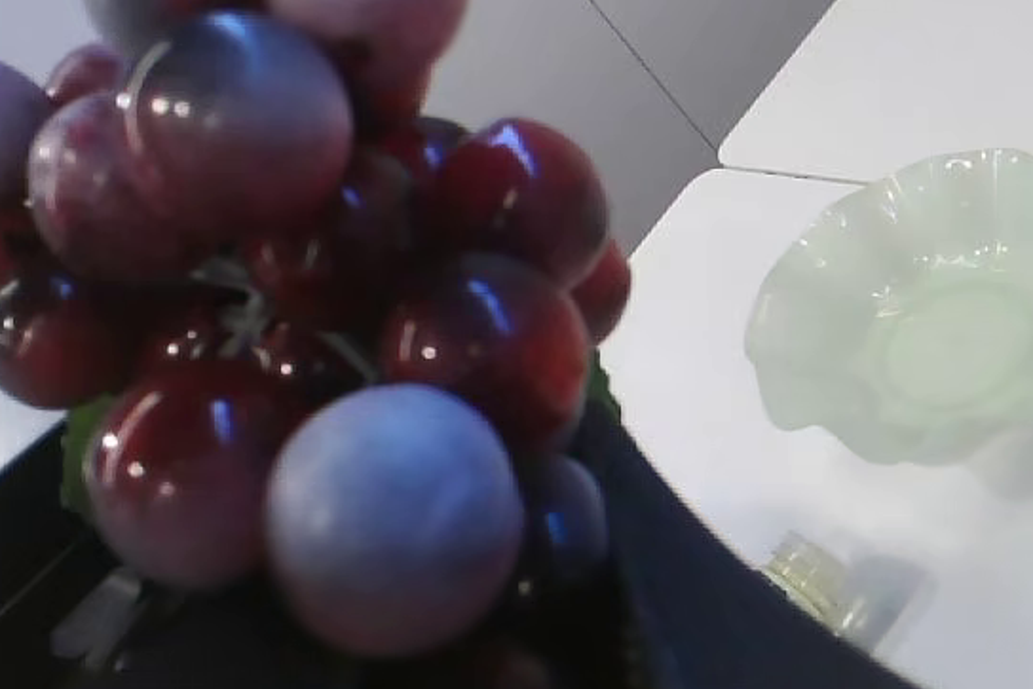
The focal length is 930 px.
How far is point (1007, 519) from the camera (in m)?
0.478
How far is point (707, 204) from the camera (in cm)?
86.3
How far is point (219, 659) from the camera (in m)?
0.067
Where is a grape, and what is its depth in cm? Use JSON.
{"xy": [394, 488], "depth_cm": 6.3}
